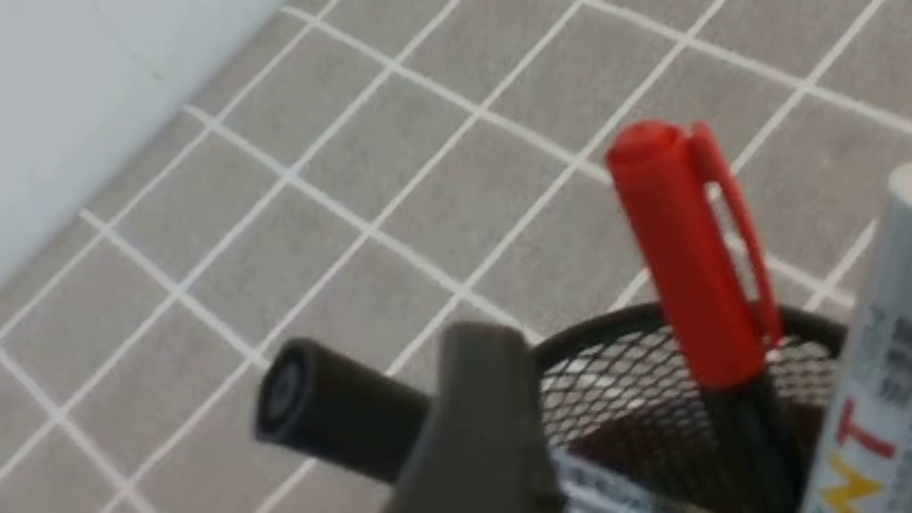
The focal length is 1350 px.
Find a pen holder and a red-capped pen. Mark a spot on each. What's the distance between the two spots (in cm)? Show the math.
Pen holder: at (623, 404), depth ≈ 22.3 cm
Red-capped pen: at (663, 168), depth ≈ 18.9 cm
Gap across the image ≈ 4.0 cm
Depth gap = 22.3 − 18.9 = 3.4 cm
Total distance = √(gap across the image² + depth gap²) = √(4.0² + 3.4²) = 5.2 cm
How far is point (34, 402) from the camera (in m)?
0.40
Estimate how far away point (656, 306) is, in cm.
21.3
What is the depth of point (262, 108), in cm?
43.4
